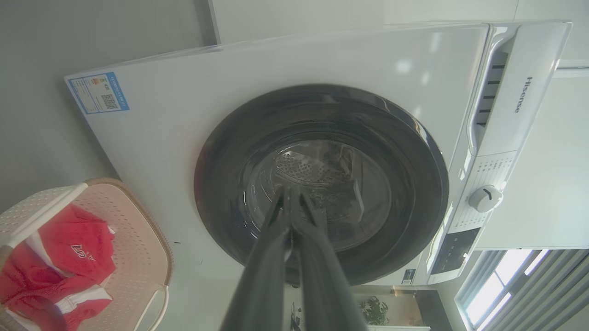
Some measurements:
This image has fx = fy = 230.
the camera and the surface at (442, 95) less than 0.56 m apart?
Yes.
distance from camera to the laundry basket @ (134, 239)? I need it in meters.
Roughly 0.471 m.
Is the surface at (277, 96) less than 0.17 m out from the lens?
No.
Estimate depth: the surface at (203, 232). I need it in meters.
Roughly 0.565 m.
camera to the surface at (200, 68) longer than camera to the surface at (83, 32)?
No.
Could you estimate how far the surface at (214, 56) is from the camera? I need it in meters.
Somewhere near 0.334 m.
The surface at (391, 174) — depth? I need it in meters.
Its depth is about 0.391 m.
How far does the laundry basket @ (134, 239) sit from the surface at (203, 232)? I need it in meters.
Approximately 0.148 m.
